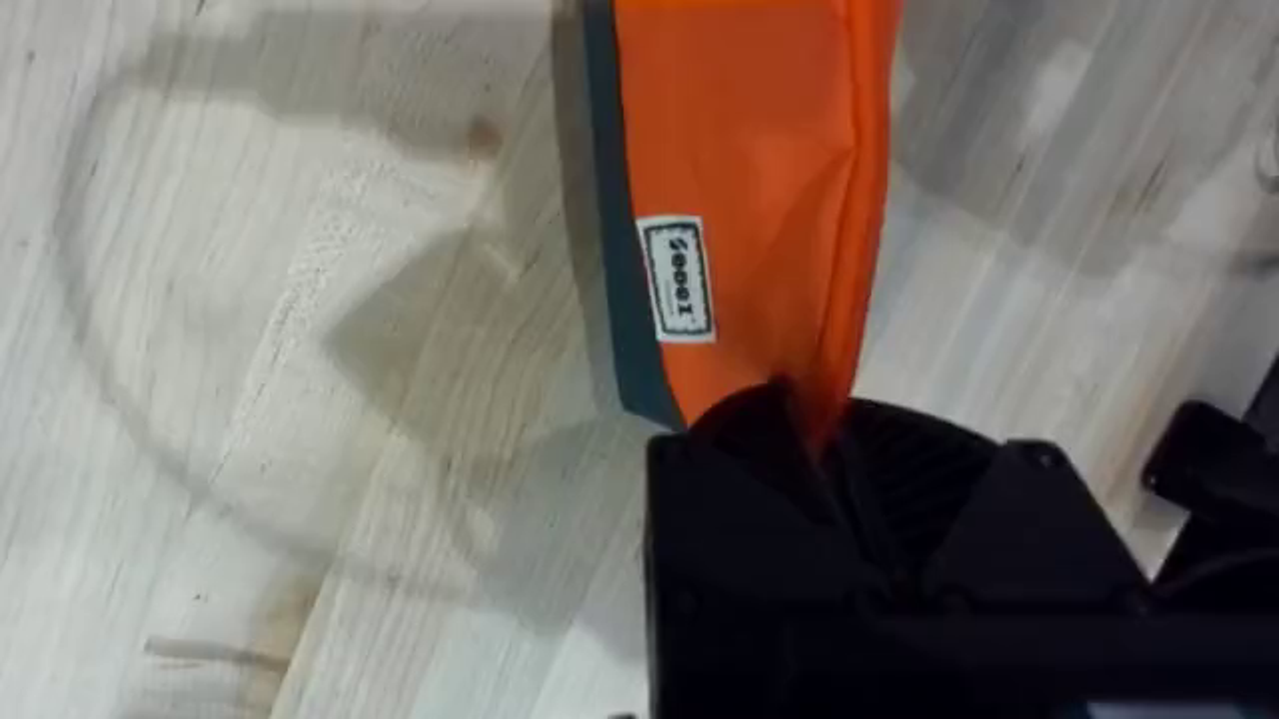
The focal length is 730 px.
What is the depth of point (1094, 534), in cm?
12.2
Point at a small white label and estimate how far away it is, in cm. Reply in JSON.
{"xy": [672, 230], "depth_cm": 20.6}
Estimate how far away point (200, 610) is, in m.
0.245
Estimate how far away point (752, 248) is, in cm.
19.3
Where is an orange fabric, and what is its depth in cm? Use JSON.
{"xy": [752, 72], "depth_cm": 16.8}
